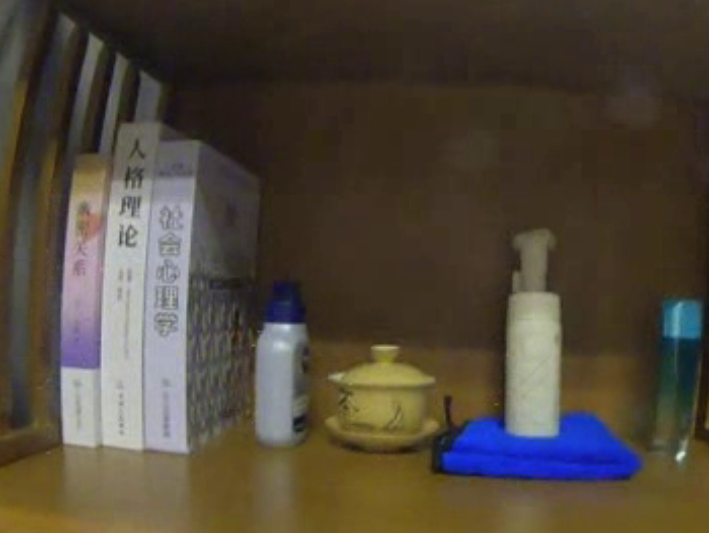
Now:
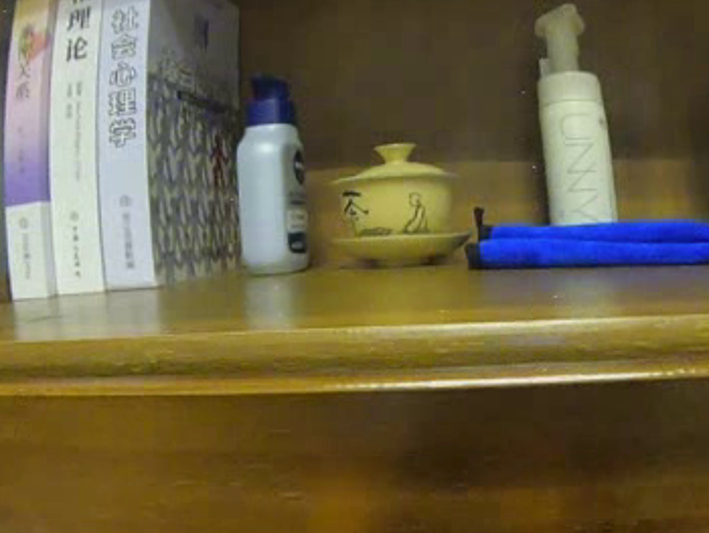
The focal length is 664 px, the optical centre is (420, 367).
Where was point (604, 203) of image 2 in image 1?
[549, 412]
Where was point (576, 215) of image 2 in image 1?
[524, 420]
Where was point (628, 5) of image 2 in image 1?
[603, 203]
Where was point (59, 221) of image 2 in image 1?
[108, 388]
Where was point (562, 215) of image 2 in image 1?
[513, 418]
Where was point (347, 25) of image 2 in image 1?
[356, 209]
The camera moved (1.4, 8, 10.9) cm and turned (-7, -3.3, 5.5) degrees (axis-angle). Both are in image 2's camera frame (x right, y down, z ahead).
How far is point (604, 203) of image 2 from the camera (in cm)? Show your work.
Same point in image 1: (549, 412)
Lens distortion: too large to triangulate
Depth by eye ≈ 39.7 cm
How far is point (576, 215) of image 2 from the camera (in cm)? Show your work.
Same point in image 1: (524, 420)
Lens distortion: too large to triangulate
Depth by eye ≈ 40.0 cm
